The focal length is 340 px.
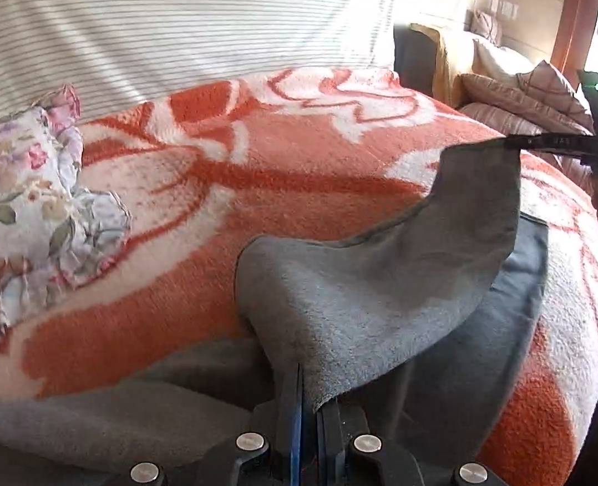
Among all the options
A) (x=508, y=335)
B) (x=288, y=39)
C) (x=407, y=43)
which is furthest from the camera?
(x=407, y=43)

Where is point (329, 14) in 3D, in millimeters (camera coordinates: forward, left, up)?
(622, -60, 502)

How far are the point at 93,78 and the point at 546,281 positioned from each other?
0.647m

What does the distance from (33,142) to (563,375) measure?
641 millimetres

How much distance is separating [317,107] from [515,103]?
91.2 cm

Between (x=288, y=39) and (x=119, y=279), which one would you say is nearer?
(x=119, y=279)

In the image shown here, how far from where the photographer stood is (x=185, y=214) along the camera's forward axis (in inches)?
14.97

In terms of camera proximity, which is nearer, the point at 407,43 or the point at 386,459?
the point at 386,459

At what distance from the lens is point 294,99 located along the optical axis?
0.632 meters

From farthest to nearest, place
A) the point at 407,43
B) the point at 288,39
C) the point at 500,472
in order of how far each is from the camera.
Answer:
1. the point at 407,43
2. the point at 288,39
3. the point at 500,472

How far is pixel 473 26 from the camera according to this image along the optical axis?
54.34 inches

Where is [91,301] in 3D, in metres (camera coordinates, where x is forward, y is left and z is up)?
(0.275, 0.195, -0.049)

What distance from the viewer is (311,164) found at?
445 mm

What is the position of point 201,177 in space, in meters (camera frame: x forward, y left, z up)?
(0.419, 0.124, 0.086)

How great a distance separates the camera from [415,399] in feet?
0.783

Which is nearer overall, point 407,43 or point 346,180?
point 346,180

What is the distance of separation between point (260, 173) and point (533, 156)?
23.82 inches

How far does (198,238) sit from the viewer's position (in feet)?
1.167

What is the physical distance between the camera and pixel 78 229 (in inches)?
12.55

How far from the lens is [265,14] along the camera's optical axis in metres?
0.532

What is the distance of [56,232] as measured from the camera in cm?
29.3

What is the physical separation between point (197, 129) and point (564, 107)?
1.276m

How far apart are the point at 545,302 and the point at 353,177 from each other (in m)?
0.284
